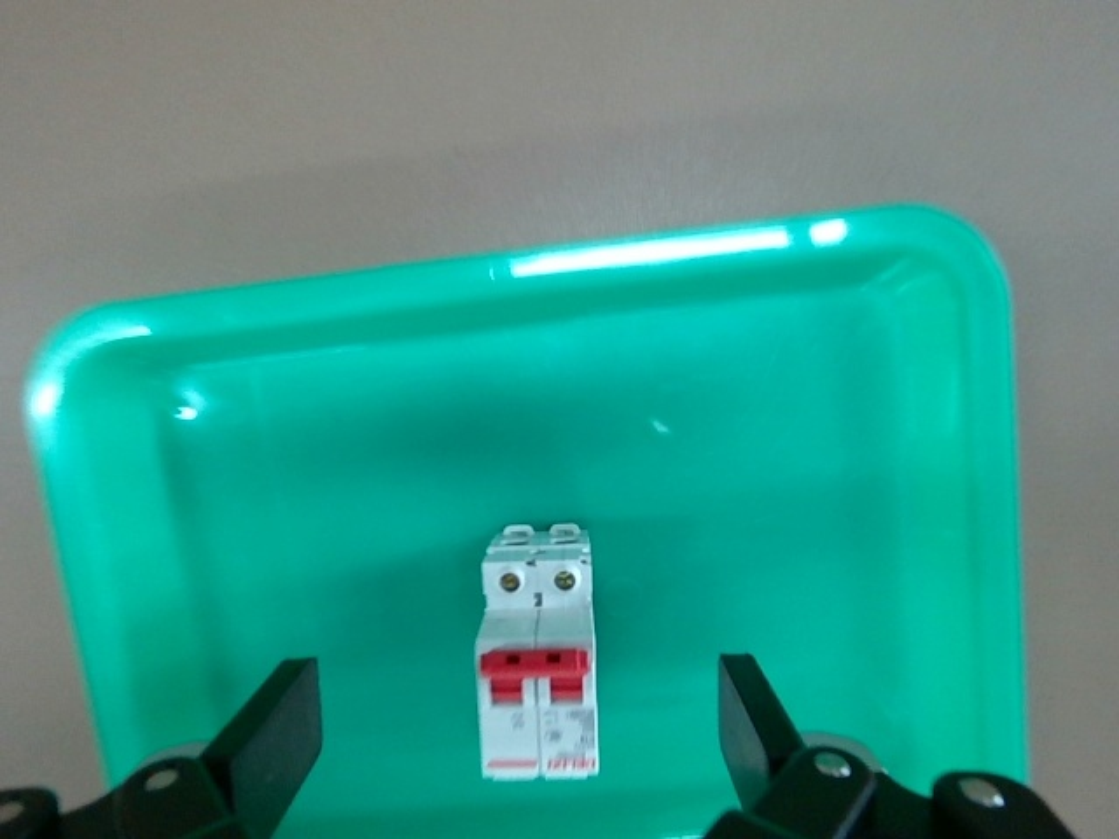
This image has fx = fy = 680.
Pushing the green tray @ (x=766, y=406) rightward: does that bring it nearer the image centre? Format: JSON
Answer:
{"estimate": "no"}
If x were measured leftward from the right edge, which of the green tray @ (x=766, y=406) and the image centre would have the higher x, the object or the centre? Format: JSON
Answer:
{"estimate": "the centre"}
